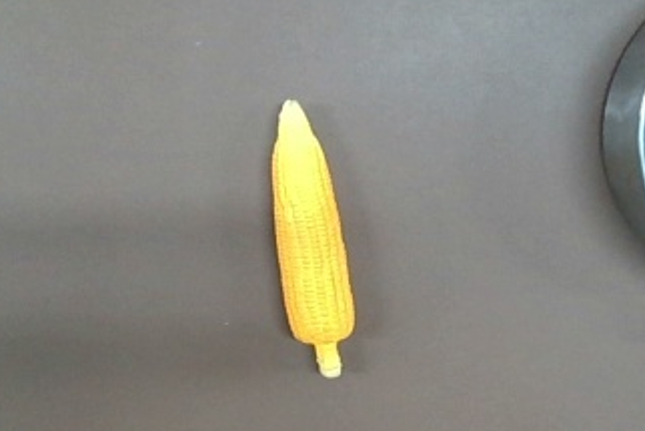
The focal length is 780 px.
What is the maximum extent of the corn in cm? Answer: approx. 21.0 cm
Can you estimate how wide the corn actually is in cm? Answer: approx. 4.7 cm
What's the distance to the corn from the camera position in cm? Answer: approx. 56.6 cm
